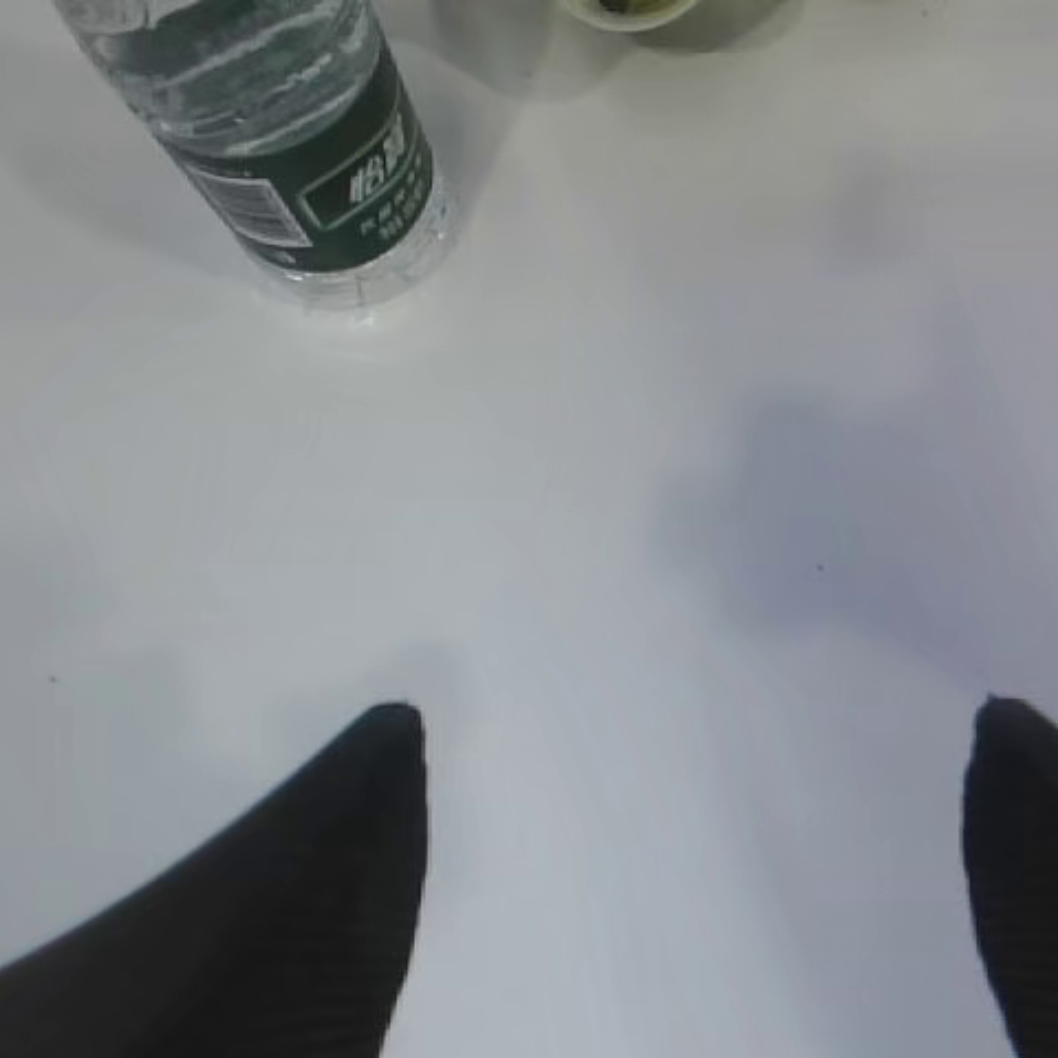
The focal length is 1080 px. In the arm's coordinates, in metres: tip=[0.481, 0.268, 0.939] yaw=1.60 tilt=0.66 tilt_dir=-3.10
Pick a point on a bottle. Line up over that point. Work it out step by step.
Bottle: at (278, 104)
Where the gripper would land: (692, 804)
Error right in the picture ≈ -0.089 m
Error up in the picture ≈ 0.141 m
Picture right, in the arm's axes = (cos(yaw), sin(yaw)) = (cos(1.60), sin(1.60)) = (-0.029, 1.000)
Picture up, in the arm's axes = (-sin(yaw), cos(yaw)) = (-1.000, -0.029)
Move = error right * picture right + error up * picture up = -0.089 * (-0.029, 1.000) + 0.141 * (-1.000, -0.029) = (-0.138, -0.093) m
New position = tip + move = (0.481, 0.268) + (-0.138, -0.093) = (0.343, 0.175) m
Length of the move = sqrt((-0.138)^2 + (-0.093)^2) = 0.166 m
Lined up already (within 0.02 m)? 0.166 >= 0.02, so no
